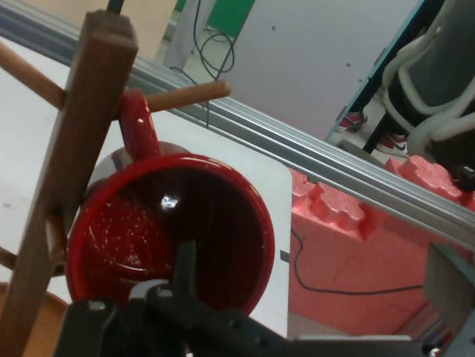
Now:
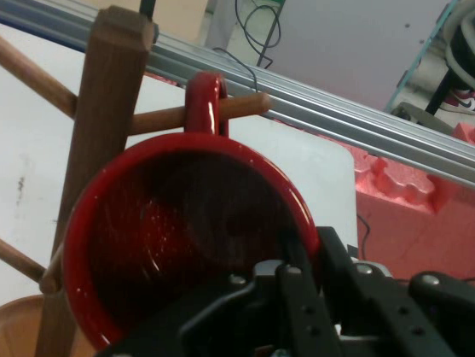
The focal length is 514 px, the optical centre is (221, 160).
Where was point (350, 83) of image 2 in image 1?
[295, 113]
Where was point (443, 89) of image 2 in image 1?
[380, 130]
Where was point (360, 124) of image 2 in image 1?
[301, 149]
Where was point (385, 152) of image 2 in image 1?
[322, 178]
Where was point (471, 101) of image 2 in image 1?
[405, 144]
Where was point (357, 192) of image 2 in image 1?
[294, 214]
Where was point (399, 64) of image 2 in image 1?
[340, 99]
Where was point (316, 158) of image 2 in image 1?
[259, 173]
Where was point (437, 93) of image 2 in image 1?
[374, 134]
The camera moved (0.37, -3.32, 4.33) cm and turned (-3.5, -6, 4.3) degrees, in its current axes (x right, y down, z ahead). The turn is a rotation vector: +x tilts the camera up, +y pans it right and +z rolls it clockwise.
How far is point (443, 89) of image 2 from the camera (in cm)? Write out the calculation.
Same point in image 1: (380, 130)
Lens distortion: small
Corrected for the turn = (380, 130) rotated by (3.5, 6, -4.3) degrees = (438, 82)
Disparity in y = 82 − 89 = -7 px, too small to triangulate
Depth ≈ 175.0 cm
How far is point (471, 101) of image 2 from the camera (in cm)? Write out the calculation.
Same point in image 1: (405, 144)
Lens distortion: small
Corrected for the turn = (405, 144) rotated by (3.5, 6, -4.3) degrees = (466, 94)
Disparity in y = 94 − 101 = -7 px, too small to triangulate
Depth ≈ 221.2 cm
